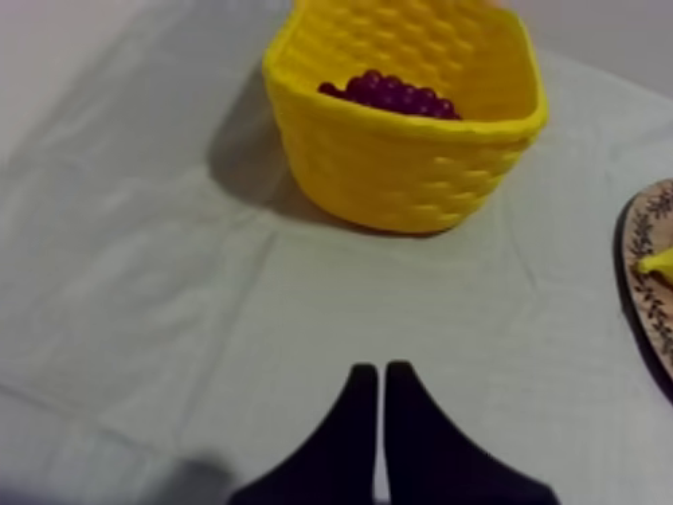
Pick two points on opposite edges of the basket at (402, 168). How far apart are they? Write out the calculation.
True size ≈ 17.4 cm
Opposite edges: (274, 117), (547, 117)
Size in the image = 547 - 274 = 273 px
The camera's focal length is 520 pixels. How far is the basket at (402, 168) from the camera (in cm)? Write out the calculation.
Depth = focal length × true size / size in the image = 520 × 17.4 / 273 = 33.1 cm
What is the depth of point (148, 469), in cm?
24.9
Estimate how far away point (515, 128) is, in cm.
29.8
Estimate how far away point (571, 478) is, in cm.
27.3
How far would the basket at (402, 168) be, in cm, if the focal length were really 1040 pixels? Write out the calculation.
Depth = focal length × true size / size in the image = 1040 × 17.4 / 273 = 66.3 cm
